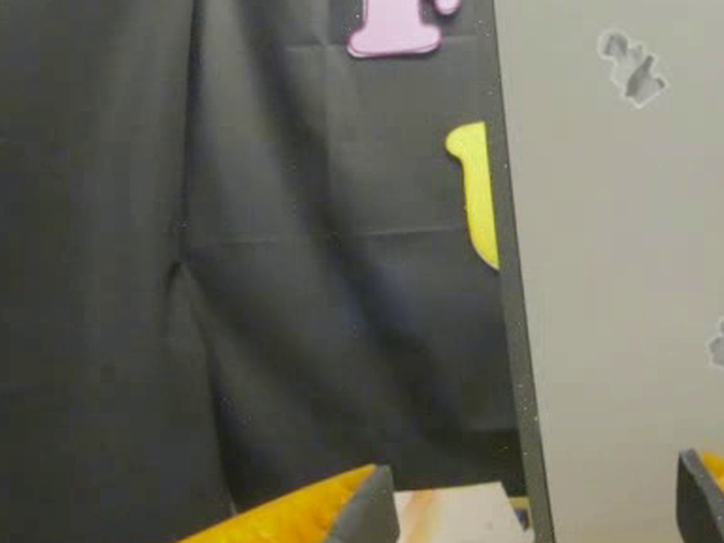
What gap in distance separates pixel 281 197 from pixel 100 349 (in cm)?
45.9

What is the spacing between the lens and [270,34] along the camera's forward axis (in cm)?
113.6

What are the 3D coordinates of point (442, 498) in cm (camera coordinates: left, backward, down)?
(-10.0, -87.1, 40.2)

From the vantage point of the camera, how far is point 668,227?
348 millimetres

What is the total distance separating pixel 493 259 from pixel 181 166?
619mm

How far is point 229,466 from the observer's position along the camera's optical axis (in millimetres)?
1117

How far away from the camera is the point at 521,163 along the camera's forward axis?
0.417 m

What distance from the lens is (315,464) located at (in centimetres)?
110.6

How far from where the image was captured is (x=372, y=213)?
109.4cm

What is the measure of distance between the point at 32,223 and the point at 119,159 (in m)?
0.230

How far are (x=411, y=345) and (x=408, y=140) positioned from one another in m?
0.429

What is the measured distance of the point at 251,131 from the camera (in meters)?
1.121

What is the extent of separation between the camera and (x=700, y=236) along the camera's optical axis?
334 millimetres

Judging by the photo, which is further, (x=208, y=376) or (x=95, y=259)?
(x=208, y=376)

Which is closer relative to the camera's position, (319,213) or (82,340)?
(82,340)

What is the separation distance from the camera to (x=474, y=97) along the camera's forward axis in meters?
1.085

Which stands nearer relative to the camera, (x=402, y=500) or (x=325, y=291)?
(x=402, y=500)

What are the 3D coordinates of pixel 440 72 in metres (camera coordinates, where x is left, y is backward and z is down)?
(-0.142, -1.099, -0.435)

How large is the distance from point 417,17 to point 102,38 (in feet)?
2.055

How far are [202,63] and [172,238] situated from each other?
40.4 cm

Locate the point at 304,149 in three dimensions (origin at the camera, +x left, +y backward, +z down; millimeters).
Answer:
(113, -1113, -253)
